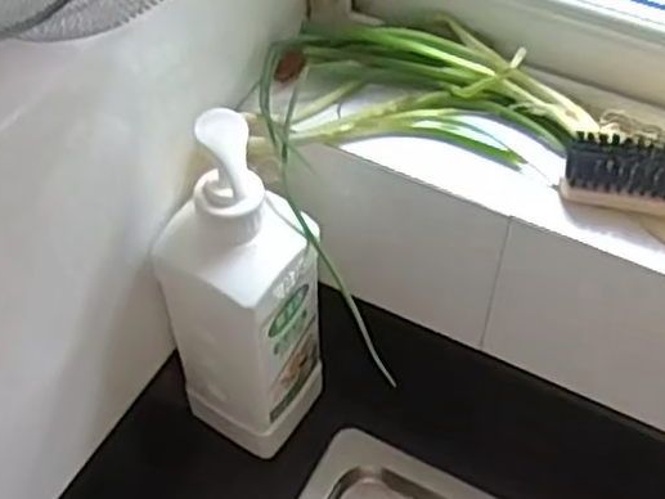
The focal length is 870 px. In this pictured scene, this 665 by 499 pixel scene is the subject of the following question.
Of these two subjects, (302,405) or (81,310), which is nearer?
(81,310)

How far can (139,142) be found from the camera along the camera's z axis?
1.567ft

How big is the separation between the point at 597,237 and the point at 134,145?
0.861 ft

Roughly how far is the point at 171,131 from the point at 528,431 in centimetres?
38.9

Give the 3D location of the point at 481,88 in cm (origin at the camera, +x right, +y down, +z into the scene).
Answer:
(9.2, -10.0, 53.3)

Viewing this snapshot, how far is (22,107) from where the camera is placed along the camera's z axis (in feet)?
1.277

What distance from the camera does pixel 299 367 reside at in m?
0.602

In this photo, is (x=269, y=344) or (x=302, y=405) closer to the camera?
(x=269, y=344)

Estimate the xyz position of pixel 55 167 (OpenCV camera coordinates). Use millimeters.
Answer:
(-135, -40, 426)

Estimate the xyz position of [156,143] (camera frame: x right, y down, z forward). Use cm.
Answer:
(-10.0, -6.0, 49.2)

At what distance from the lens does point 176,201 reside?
1.722ft

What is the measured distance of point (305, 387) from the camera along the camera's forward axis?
24.97 inches

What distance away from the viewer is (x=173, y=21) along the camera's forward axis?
465 millimetres

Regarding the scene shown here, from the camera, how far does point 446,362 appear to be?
70.2cm

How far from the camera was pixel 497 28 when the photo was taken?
21.49 inches

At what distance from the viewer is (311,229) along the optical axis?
0.517 metres

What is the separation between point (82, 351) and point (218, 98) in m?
0.172

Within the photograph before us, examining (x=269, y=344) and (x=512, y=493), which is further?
(x=512, y=493)

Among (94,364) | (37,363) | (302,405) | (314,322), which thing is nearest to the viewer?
(37,363)

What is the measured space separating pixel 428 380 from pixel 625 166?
27.9 cm

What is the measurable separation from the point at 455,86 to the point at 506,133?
43 mm

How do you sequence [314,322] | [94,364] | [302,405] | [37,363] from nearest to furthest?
[37,363] < [94,364] < [314,322] < [302,405]

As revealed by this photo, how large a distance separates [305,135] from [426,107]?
0.255ft
